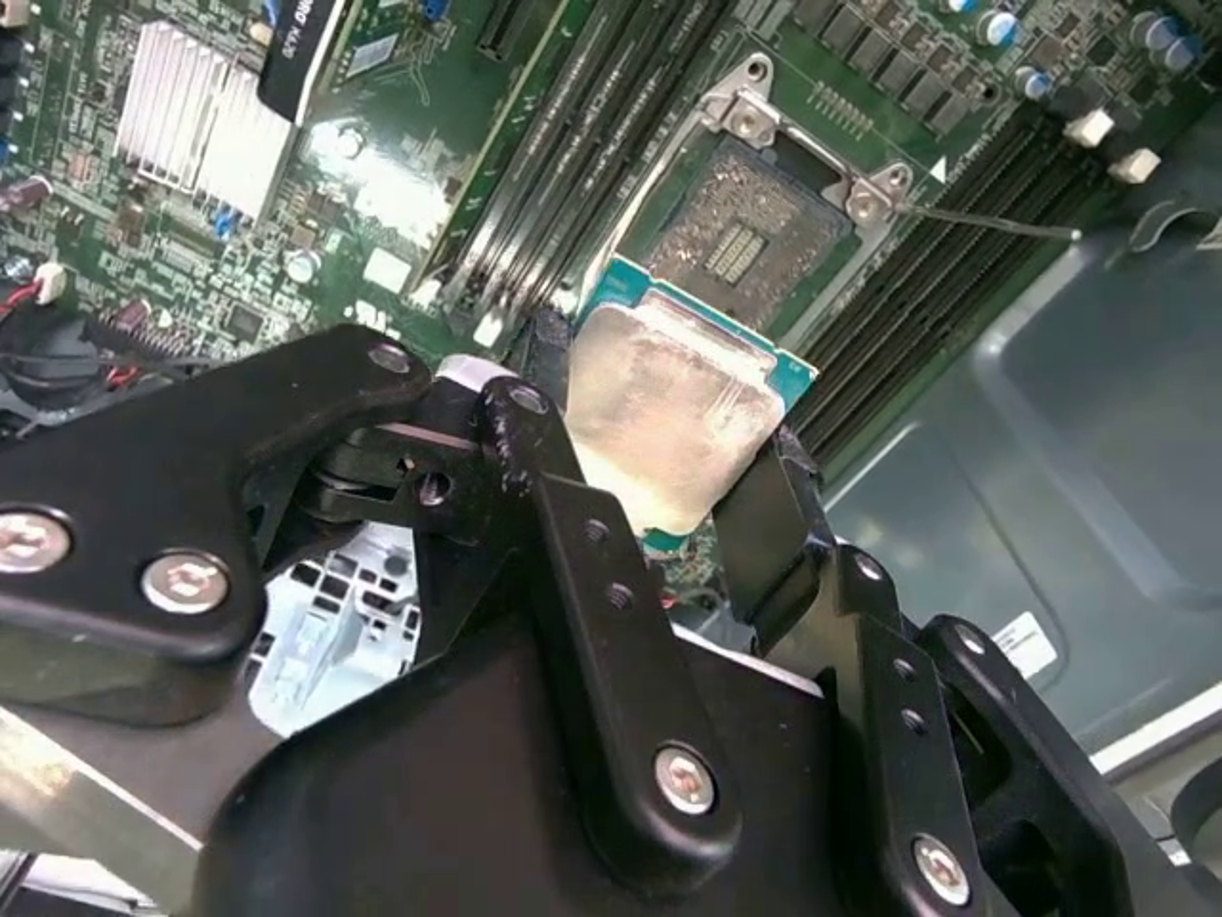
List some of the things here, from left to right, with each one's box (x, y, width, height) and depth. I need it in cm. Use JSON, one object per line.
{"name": "green computer motherboard", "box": [0, 0, 1214, 369], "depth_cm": 23.6}
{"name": "white plastic part", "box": [34, 262, 35, 44], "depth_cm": 25.3}
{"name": "silver heat sink", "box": [116, 23, 176, 197], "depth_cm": 22.0}
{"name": "white plastic part", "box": [248, 523, 176, 213], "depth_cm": 31.2}
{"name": "white plastic part", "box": [472, 311, 32, 39], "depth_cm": 24.8}
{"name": "metal CPU socket", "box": [645, 138, 208, 193], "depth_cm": 24.1}
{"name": "black RAM slot", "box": [790, 109, 316, 353], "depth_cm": 25.8}
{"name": "white plastic part", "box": [1065, 107, 50, 42], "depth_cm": 20.8}
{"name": "white plastic part", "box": [1109, 147, 52, 38], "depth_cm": 21.4}

